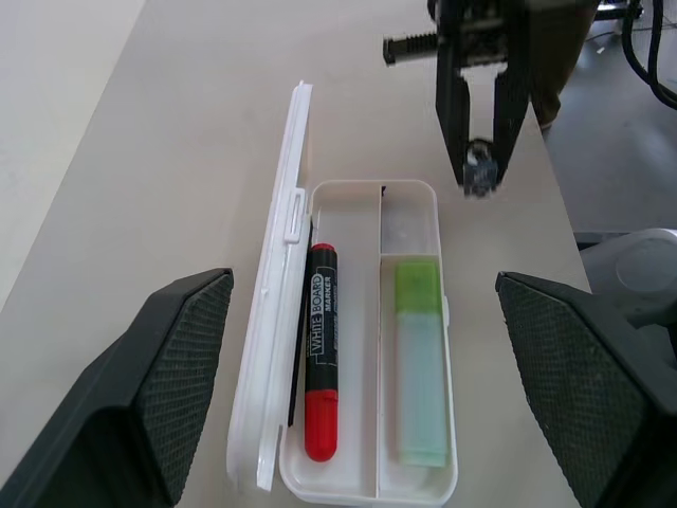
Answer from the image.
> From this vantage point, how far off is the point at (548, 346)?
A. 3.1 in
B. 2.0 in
A
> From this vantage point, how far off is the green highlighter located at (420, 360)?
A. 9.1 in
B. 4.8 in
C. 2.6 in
A
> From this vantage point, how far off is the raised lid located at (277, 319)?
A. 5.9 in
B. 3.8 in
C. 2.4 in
A
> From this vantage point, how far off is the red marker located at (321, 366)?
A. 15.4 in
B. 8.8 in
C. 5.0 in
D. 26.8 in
B
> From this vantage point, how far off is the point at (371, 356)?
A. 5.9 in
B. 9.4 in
B
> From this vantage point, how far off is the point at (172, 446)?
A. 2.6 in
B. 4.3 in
A
